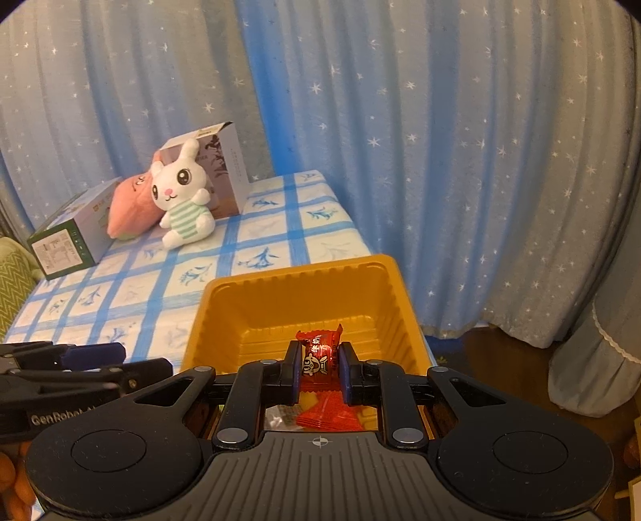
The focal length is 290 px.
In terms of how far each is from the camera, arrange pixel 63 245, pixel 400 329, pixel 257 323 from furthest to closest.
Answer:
pixel 63 245, pixel 257 323, pixel 400 329

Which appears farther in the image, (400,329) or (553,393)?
(553,393)

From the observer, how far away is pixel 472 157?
68.6 cm

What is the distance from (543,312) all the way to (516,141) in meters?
0.685

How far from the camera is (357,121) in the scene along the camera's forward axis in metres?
0.654

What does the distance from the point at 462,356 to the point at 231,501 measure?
1.240 m

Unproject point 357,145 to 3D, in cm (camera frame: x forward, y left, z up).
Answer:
(69.4, -9.6, 32.7)

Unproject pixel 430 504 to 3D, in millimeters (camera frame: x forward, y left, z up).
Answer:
(37, -18, -38)

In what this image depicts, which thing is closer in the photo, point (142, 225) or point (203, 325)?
point (203, 325)

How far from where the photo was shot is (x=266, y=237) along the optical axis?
511 mm

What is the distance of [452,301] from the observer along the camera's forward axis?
3.330 feet

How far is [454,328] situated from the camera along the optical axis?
109.6 centimetres

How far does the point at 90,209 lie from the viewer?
0.538 metres

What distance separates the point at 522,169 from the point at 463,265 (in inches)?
14.68

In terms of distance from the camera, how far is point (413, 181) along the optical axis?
704 mm

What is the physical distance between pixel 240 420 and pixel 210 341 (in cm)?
24.9

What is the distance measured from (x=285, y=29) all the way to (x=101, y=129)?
643 mm

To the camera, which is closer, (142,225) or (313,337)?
(313,337)

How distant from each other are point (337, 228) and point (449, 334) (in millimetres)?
848

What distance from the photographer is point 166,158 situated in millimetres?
514

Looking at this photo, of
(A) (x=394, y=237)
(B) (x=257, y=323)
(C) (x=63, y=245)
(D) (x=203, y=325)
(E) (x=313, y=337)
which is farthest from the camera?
(A) (x=394, y=237)

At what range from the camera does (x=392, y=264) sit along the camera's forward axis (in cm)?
31.6

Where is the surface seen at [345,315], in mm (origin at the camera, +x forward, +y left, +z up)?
(348, -31, -44)
